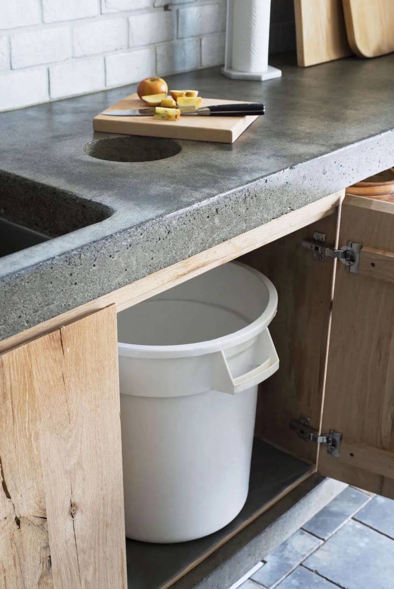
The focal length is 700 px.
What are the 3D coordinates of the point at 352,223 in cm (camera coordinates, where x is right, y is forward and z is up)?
(31, 140, 14)

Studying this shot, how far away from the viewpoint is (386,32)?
7.11ft

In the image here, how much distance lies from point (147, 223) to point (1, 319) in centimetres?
26

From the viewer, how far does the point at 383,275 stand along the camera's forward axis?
1392 mm

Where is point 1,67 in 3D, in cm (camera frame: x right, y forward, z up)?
(-43, 155, 50)

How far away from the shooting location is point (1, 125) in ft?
4.91

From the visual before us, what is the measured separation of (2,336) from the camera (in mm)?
848

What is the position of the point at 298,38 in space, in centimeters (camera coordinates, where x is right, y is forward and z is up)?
(29, 198, 73)

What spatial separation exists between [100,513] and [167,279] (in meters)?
0.37

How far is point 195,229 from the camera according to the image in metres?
1.07

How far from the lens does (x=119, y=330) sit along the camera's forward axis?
64.9 inches

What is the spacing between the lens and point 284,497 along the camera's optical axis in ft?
5.39

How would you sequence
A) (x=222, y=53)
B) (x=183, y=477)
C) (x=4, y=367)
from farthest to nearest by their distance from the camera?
(x=222, y=53) → (x=183, y=477) → (x=4, y=367)

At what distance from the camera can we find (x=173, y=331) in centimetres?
167

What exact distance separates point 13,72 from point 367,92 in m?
0.85

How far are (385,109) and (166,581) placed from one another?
1.12m

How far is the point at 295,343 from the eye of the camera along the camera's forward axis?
63.6 inches

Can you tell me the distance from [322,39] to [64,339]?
1485 millimetres

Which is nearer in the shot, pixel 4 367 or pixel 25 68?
pixel 4 367

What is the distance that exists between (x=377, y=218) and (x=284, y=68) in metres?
0.84

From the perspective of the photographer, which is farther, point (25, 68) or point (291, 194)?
point (25, 68)

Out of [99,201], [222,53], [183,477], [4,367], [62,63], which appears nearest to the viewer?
[4,367]
